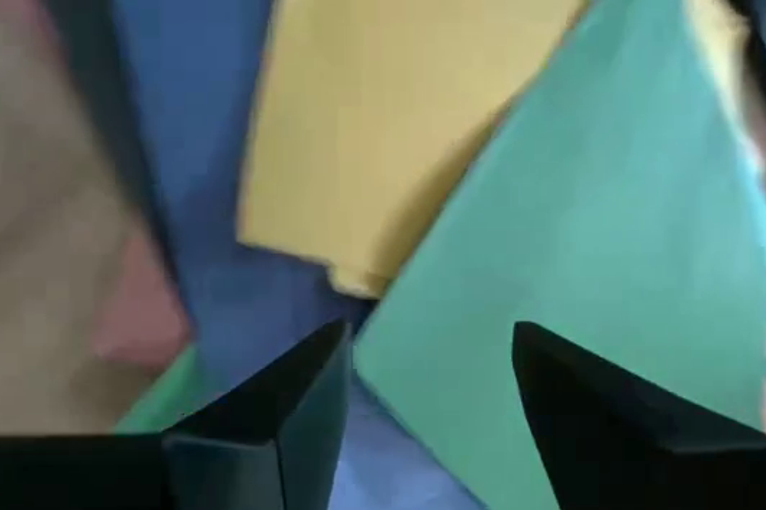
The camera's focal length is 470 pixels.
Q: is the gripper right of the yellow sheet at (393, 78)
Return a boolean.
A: true
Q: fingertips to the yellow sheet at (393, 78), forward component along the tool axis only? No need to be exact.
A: approx. 7 cm
